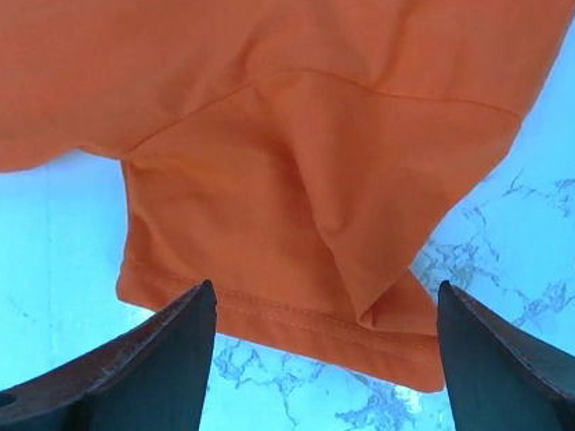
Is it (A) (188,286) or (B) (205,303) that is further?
(A) (188,286)

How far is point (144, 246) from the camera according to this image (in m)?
0.25

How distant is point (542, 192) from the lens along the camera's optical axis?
0.24 metres

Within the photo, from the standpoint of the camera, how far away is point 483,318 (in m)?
0.11

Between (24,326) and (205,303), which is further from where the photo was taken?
(24,326)

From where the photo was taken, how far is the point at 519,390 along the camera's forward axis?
0.08 metres

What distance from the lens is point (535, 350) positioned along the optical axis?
3.69 inches

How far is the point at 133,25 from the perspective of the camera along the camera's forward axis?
0.26m

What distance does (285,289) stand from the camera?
0.787 ft

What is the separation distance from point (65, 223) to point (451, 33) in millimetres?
195

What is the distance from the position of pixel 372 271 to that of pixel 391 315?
0.067ft

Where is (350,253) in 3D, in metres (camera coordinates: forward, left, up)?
(0.222, -0.026, -0.016)

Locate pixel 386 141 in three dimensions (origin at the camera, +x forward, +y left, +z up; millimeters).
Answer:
(233, -43, 32)

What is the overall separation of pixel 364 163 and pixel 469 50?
0.07 meters

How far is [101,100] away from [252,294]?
11.0 centimetres

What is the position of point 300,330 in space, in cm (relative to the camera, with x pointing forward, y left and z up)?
(24.0, -0.6, -5.1)

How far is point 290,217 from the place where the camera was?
0.785 feet

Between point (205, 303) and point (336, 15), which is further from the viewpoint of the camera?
point (336, 15)

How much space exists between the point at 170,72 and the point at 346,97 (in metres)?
0.08

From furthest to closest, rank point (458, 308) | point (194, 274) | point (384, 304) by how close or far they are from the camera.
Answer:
point (194, 274)
point (384, 304)
point (458, 308)

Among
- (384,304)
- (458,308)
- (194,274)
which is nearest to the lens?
(458,308)

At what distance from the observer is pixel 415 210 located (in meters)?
0.23

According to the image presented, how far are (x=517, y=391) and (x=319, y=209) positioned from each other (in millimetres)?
149
